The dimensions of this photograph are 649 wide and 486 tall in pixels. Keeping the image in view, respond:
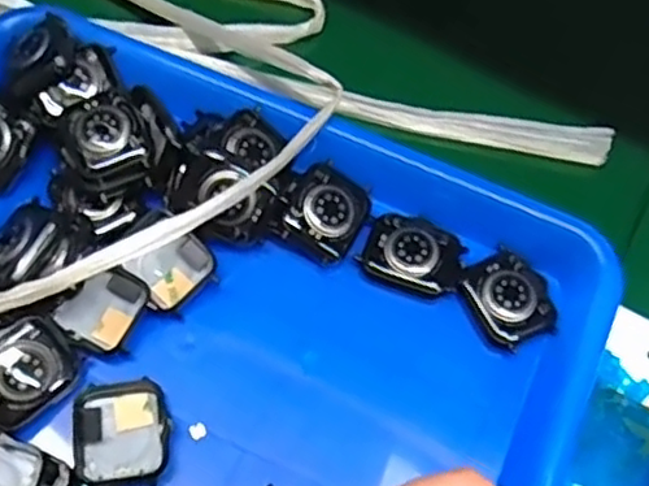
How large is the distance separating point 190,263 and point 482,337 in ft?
0.452

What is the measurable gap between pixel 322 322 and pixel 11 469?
0.142 meters

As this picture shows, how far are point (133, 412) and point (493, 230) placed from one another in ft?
0.615

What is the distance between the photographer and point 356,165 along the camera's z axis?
38.4 cm

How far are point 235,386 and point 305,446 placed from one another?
4.0 centimetres

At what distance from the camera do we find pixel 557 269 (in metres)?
0.374

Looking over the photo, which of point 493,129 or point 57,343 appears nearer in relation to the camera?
point 57,343

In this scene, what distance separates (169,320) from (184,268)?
0.085 ft

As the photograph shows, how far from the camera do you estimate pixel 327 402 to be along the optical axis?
1.132ft

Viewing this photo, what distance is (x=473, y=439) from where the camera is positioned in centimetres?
34.1

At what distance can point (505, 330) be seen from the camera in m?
0.356

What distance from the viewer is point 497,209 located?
0.382 metres

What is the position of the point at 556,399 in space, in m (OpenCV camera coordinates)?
(0.098, 0.066, 0.332)

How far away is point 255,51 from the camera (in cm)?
42.5

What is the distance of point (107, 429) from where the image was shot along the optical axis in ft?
1.080

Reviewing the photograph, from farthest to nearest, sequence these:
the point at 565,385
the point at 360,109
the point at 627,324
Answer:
1. the point at 360,109
2. the point at 627,324
3. the point at 565,385

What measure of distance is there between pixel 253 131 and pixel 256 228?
4.5 centimetres

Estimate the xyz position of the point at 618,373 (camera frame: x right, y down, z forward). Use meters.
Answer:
(0.135, 0.060, 0.361)

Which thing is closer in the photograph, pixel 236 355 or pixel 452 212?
pixel 236 355

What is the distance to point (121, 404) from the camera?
13.26 inches

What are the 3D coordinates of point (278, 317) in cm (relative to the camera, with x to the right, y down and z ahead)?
(-2.1, 3.4, 35.4)

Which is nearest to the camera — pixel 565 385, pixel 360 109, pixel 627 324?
pixel 565 385

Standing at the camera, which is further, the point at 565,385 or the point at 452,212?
the point at 452,212
